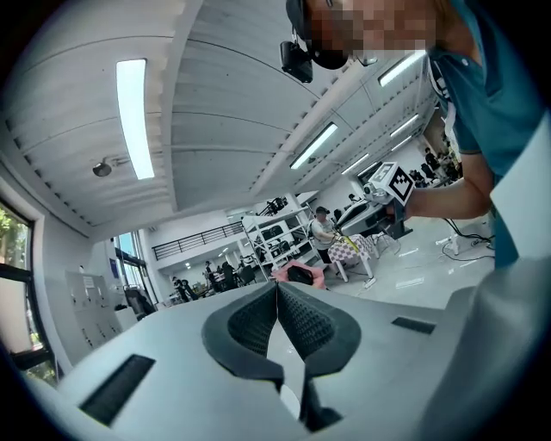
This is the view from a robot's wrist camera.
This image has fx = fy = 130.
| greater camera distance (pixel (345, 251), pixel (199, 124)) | Pixel (345, 251). |
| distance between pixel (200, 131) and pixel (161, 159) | 3.1 ft. |
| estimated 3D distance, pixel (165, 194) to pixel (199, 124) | 7.3 ft. |
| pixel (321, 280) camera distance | 8.9 ft. |
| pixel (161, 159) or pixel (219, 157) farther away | Pixel (219, 157). |
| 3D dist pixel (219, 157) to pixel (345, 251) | 12.2 ft. |
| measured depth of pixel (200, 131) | 5.9 ft. |
